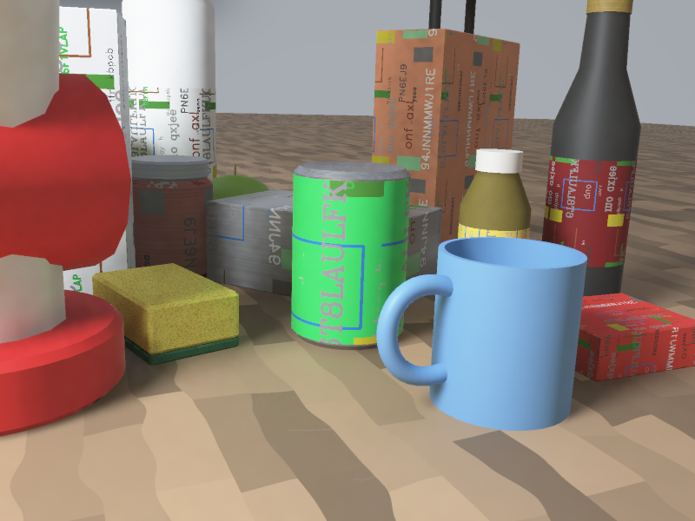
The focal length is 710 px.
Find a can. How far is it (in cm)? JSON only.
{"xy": [347, 249], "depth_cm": 41.7}
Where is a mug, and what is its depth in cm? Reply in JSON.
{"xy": [495, 331], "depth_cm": 32.8}
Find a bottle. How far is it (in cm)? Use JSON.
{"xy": [596, 152], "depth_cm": 48.4}
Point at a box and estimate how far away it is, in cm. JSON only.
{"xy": [632, 338], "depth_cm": 40.1}
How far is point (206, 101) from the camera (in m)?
0.691
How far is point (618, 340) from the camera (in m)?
0.397
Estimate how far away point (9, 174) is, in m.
0.309
